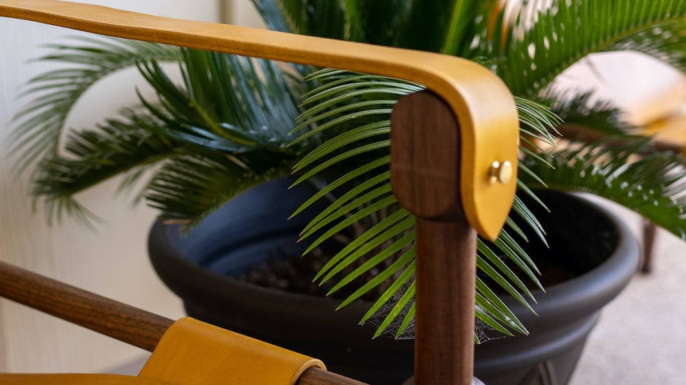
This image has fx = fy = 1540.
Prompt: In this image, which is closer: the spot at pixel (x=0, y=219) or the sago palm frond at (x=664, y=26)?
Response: the sago palm frond at (x=664, y=26)

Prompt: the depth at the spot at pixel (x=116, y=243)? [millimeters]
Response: 1600 millimeters

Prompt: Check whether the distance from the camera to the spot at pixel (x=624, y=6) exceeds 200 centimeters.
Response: no

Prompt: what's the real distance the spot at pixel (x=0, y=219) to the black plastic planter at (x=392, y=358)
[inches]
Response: 18.7 inches

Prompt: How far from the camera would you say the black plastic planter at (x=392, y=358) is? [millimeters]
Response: 1193 millimeters

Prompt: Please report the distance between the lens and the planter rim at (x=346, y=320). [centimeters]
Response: 117.5 centimeters

